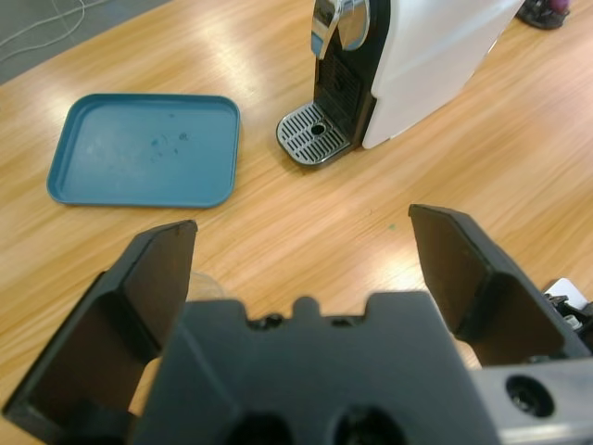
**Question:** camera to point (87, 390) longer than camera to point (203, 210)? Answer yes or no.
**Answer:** no

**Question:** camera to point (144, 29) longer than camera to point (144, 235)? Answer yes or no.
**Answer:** yes

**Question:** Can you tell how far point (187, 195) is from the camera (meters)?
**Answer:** The depth is 0.357 m.

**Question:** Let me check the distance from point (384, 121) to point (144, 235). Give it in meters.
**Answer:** I'd say 0.318 m.

